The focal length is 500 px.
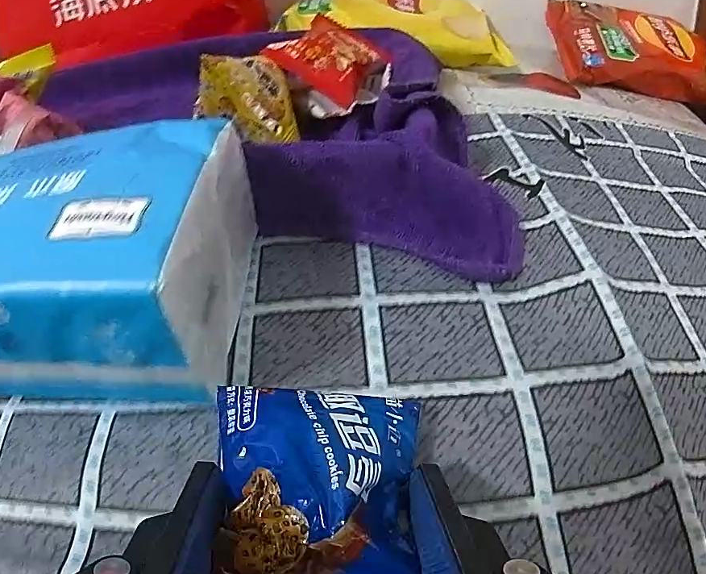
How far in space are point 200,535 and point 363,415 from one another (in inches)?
1.91

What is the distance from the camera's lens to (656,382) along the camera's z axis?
0.139m

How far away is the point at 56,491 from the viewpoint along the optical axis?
118mm

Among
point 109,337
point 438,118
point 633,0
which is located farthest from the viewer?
point 633,0

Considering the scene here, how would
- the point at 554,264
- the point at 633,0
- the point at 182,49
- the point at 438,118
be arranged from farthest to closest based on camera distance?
the point at 633,0
the point at 182,49
the point at 438,118
the point at 554,264

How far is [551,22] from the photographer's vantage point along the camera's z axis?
395 mm

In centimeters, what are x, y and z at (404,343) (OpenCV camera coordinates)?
(1.6, 1.8, 15.7)

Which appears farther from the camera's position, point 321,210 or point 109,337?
point 321,210

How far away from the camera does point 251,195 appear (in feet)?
0.609

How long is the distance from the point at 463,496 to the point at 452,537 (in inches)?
1.45

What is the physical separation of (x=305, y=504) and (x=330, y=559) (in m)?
0.013

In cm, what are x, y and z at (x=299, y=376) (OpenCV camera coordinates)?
(-1.6, 2.7, 14.8)

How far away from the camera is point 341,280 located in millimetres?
178

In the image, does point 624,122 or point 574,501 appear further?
point 624,122

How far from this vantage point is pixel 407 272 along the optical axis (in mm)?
181

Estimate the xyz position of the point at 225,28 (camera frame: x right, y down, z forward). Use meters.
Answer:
(-0.092, -0.198, 0.332)

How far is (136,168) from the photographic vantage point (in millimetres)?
132

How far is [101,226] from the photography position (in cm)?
11.4

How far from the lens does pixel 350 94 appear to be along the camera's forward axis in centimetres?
24.9

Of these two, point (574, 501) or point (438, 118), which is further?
point (438, 118)

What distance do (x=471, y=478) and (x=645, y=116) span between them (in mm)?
340

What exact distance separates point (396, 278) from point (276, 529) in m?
0.104

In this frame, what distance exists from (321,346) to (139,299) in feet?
0.219
